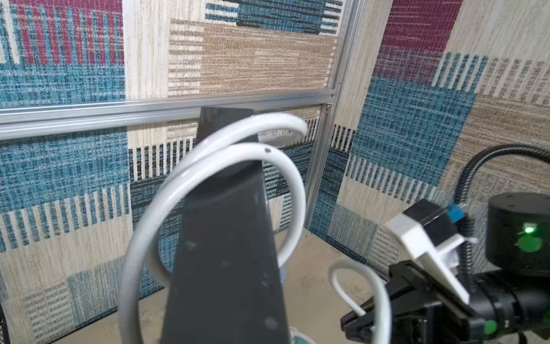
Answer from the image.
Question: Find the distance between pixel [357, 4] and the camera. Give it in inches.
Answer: 29.5in

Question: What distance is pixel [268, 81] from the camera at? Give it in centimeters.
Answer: 64.9cm

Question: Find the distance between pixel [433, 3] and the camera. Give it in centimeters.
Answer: 67.4cm

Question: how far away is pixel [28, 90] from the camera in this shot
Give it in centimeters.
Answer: 31.4cm

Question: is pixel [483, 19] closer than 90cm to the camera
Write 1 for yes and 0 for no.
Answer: 1

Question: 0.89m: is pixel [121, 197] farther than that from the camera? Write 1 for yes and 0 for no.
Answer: 0

